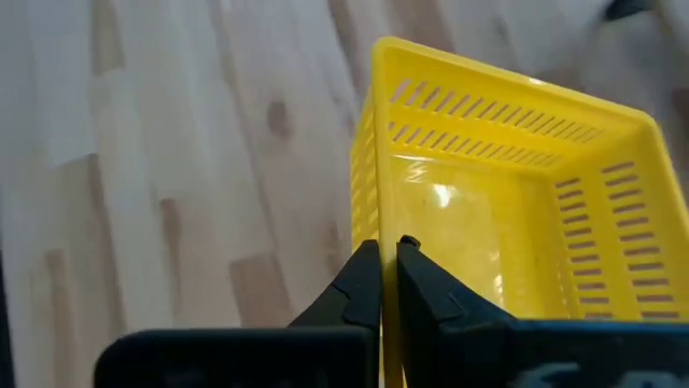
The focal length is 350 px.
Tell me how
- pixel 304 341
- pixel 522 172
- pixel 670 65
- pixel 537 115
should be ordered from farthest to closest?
pixel 670 65 > pixel 522 172 > pixel 537 115 > pixel 304 341

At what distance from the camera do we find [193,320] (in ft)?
0.860

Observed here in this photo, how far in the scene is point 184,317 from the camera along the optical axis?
0.862 ft

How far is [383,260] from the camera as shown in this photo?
0.094 meters

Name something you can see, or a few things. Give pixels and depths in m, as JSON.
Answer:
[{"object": "yellow basket", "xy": [506, 216], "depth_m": 0.196}]

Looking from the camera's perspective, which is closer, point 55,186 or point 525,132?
point 525,132

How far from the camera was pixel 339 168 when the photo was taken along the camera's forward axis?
0.886 feet

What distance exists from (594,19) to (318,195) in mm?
256

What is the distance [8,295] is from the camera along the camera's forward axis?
275mm

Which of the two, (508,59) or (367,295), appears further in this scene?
(508,59)

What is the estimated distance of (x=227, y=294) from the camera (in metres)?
0.263

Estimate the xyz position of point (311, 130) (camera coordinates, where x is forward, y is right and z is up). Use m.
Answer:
(0.276, -0.030, 0.051)

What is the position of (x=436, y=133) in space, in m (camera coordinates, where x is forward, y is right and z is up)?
(0.177, 0.044, 0.032)

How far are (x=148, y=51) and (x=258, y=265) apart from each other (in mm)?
208

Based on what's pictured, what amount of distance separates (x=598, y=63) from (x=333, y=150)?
21.5 cm

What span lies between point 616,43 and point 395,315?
0.993ft

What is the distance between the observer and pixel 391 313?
0.091m

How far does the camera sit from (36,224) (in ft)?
0.926
